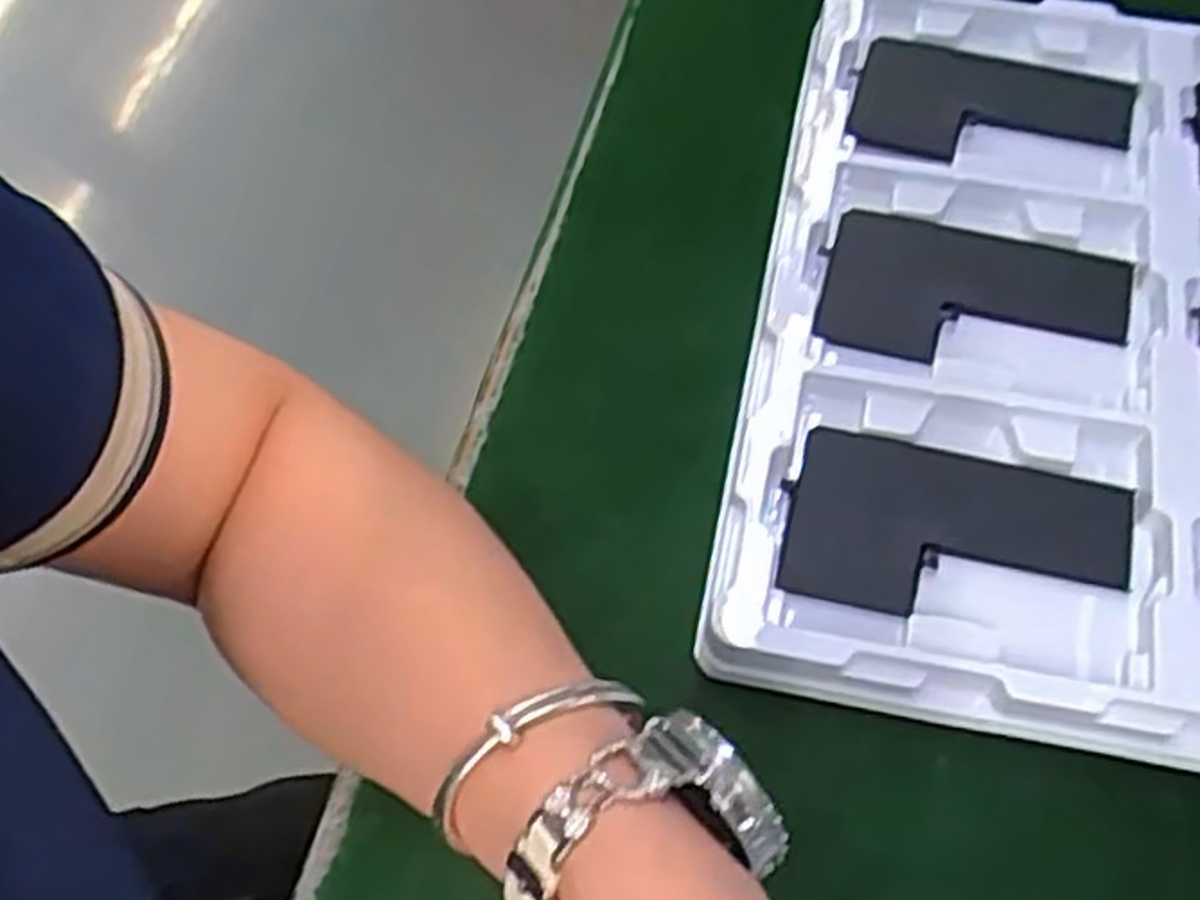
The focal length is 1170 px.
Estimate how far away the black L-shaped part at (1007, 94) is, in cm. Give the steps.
Endpoints: (855, 89), (1128, 142)
Physical size ≈ 10.8 cm
Size in pixels = √((1128 - 855)² + (142 - 89)²) = 278 px
Depth = focal length × physical size / size in pixels = 1170 × 10.8 / 278 = 45.5 cm
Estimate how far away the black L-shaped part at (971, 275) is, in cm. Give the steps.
Endpoints: (825, 273), (1127, 334)
Physical size ≈ 10.9 cm
Size in pixels = √((1127 - 825)² + (334 - 273)²) = 308 px
Depth = focal length × physical size / size in pixels = 1170 × 10.9 / 308 = 41.4 cm
